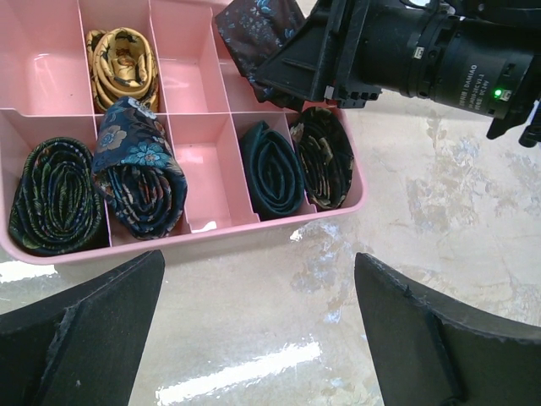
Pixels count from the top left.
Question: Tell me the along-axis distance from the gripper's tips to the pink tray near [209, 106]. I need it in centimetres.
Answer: 25.3

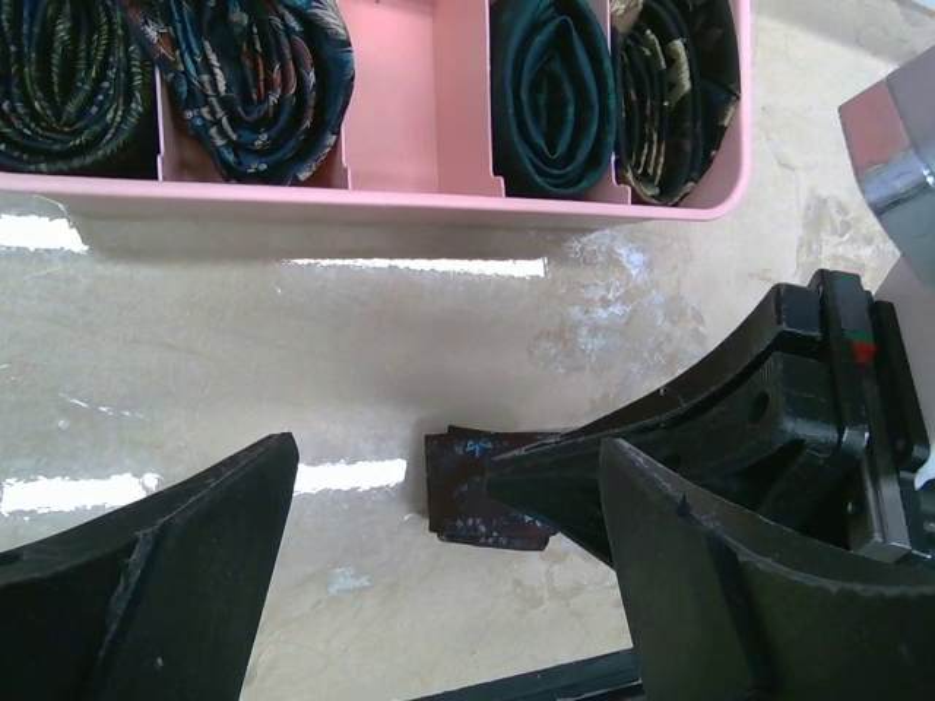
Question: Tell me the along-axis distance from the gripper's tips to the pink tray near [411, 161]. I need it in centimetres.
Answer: 18.2

